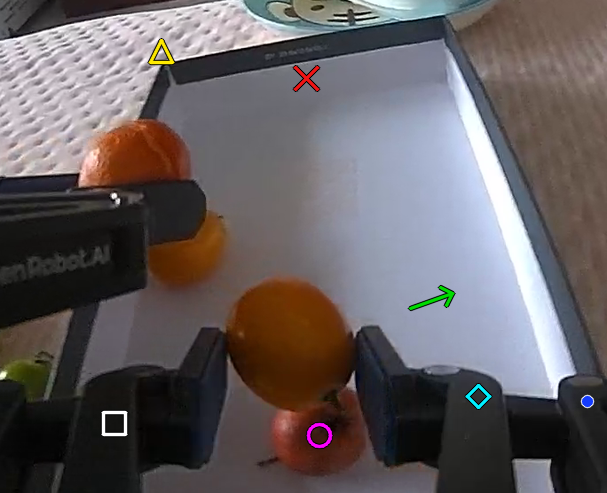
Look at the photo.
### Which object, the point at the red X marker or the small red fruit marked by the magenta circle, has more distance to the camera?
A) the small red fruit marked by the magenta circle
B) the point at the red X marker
B

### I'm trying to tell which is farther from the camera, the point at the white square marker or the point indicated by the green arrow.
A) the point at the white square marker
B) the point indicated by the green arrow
B

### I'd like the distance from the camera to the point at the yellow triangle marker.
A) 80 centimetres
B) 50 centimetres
B

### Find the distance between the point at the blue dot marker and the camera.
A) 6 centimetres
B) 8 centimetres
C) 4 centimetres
B

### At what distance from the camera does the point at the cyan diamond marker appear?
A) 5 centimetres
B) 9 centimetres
B

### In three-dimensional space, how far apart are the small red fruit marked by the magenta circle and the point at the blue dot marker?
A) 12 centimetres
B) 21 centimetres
A

